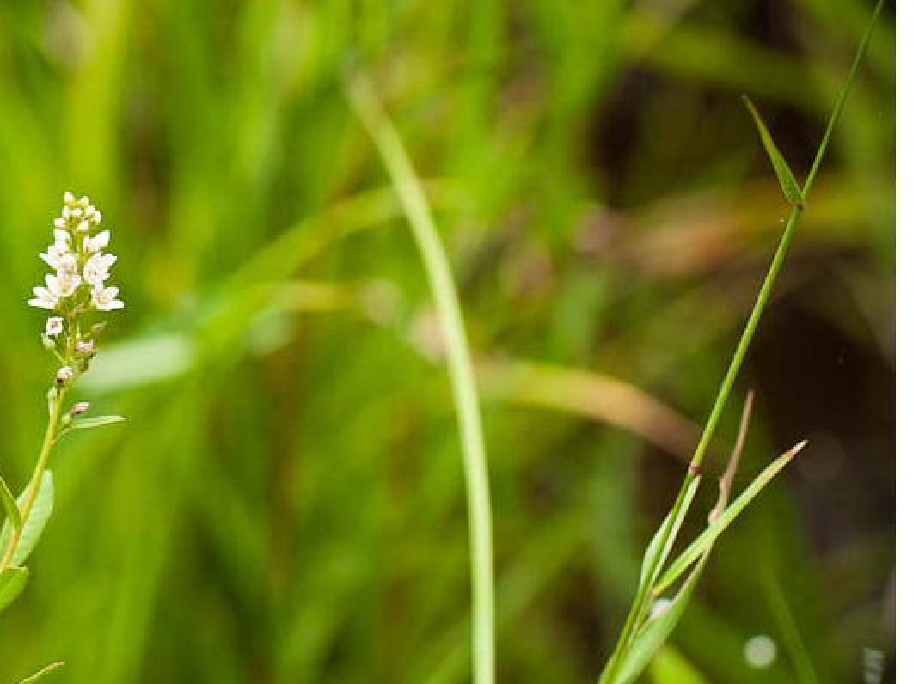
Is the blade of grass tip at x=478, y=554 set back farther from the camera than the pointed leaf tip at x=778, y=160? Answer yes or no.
Yes.
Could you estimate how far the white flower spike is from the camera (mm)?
246 mm.
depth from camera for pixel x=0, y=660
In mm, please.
446 mm.
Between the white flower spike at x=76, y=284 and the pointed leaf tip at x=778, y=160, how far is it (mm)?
116 mm.
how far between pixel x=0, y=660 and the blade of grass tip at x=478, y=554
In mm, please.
200 mm.
